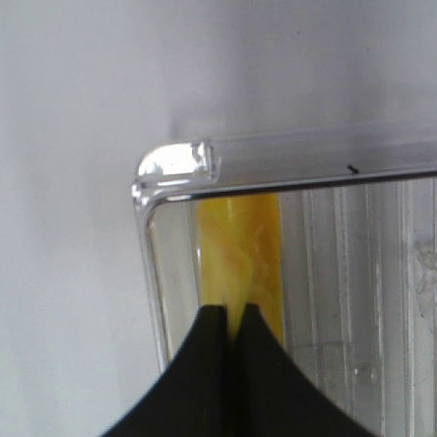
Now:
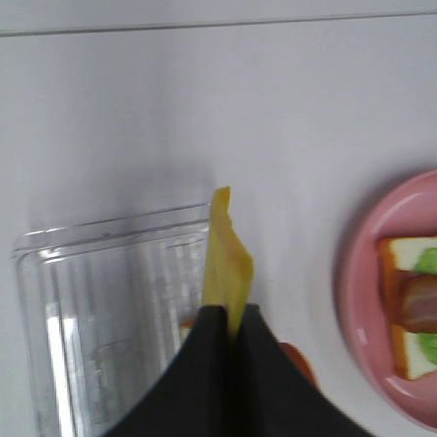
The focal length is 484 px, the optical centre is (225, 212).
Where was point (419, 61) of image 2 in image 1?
out of view
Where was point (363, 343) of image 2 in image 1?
out of view
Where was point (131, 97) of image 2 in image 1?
out of view
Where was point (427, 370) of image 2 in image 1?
out of view
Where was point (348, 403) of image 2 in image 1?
out of view
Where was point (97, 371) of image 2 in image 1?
hidden
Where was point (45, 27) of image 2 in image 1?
out of view
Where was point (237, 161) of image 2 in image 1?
out of view
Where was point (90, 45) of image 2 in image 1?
out of view
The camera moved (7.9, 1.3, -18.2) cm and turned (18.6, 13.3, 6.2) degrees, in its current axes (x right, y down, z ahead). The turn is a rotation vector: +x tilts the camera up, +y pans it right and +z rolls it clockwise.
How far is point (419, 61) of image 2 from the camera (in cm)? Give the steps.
In image 1: out of view, so can't triangulate
Depth ≈ 42.0 cm
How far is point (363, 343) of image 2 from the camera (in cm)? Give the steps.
In image 1: out of view, so can't triangulate
Depth ≈ 38.7 cm
